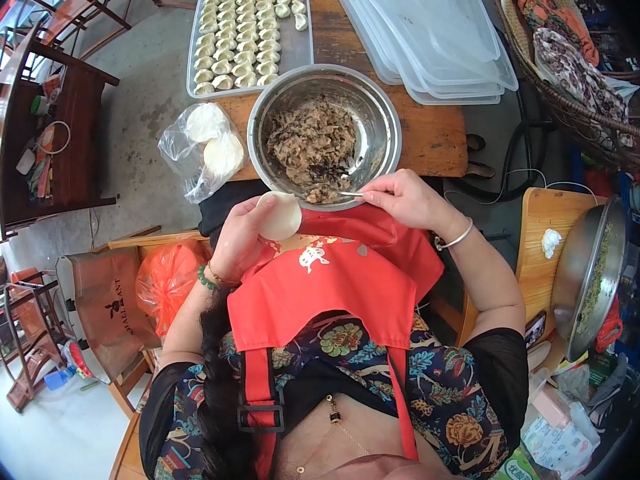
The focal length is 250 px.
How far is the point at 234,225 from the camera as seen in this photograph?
0.314 meters

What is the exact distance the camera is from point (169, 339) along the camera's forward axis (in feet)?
1.065

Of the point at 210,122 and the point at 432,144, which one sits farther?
the point at 432,144

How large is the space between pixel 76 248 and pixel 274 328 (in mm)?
1760

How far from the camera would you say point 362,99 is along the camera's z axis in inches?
15.41

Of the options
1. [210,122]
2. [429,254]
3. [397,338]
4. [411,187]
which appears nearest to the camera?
[397,338]

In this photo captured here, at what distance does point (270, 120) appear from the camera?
39.6 centimetres

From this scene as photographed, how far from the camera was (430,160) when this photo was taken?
0.461 m

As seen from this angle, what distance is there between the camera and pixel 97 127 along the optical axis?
2.524ft

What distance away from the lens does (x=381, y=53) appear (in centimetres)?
33.1

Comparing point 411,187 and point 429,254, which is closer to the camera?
point 411,187

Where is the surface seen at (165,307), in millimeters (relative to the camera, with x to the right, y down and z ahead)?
(-370, 166, 493)

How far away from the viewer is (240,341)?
22.0 centimetres

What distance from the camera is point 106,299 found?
0.473m

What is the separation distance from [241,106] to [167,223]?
0.815 m

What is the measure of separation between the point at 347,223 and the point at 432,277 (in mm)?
252

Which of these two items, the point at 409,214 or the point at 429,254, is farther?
the point at 429,254

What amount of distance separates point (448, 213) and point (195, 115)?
0.459 metres

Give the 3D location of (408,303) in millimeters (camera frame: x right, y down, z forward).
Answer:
(104, 73, 269)

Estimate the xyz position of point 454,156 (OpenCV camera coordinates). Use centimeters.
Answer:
(30.1, -18.2, 46.5)

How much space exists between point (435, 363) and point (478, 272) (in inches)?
6.54

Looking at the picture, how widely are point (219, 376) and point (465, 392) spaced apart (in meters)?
0.230

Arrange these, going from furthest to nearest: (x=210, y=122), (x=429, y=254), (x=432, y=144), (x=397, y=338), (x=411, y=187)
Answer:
(x=429, y=254), (x=432, y=144), (x=210, y=122), (x=411, y=187), (x=397, y=338)
